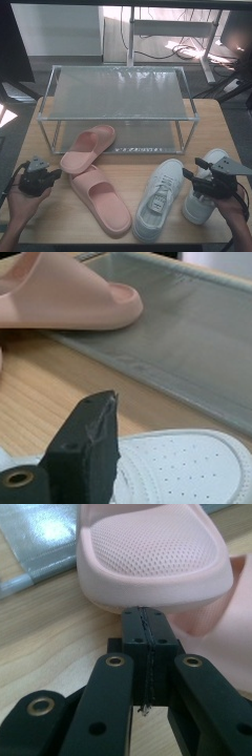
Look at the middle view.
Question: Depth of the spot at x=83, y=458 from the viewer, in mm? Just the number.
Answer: 72

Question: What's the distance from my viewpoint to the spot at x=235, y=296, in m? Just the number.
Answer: 0.469

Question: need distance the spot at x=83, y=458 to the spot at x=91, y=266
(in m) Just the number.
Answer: 0.543

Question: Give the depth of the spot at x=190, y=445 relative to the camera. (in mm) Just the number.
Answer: 201

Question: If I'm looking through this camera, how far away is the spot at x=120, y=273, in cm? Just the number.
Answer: 55.1

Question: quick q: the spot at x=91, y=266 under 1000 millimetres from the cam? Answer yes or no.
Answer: yes

